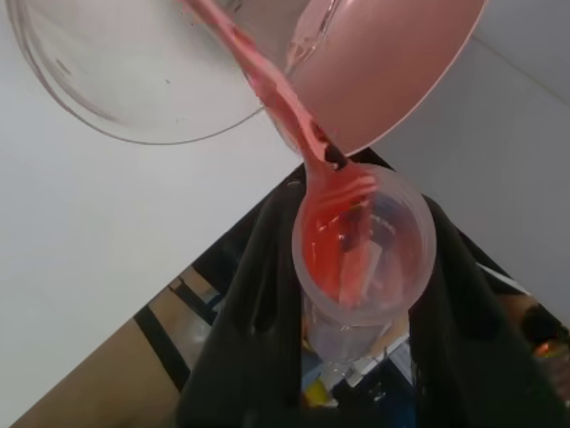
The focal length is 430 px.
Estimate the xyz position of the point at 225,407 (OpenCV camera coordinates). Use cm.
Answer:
(-0.9, 3.1, 6.7)

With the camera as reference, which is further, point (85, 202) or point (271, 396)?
point (85, 202)

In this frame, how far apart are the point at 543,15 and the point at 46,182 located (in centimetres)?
35.4

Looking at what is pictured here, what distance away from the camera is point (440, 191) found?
0.47m

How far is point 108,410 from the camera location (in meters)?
2.39

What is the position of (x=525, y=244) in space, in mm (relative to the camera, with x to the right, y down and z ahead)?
(254, 32, 427)

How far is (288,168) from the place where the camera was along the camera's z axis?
1.288ft

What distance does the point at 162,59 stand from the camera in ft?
0.73

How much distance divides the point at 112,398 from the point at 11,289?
2.41 m

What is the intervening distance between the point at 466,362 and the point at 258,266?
0.148 feet

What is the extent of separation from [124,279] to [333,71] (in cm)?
22.9

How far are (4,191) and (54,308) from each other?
0.13 metres

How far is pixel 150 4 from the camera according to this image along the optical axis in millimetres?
199

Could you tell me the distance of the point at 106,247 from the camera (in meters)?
0.31

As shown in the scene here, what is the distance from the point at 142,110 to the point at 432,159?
335mm

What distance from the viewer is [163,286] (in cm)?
39.8

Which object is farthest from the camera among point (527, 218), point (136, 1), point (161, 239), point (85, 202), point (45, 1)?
point (527, 218)

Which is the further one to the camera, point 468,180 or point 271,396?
point 468,180

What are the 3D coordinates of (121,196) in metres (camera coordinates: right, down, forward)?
(-0.103, -0.011, 0.279)

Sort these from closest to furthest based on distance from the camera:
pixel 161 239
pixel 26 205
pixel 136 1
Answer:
pixel 136 1
pixel 26 205
pixel 161 239

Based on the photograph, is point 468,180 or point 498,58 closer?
point 498,58

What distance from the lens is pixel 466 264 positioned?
0.284 ft

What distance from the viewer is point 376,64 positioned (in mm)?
277
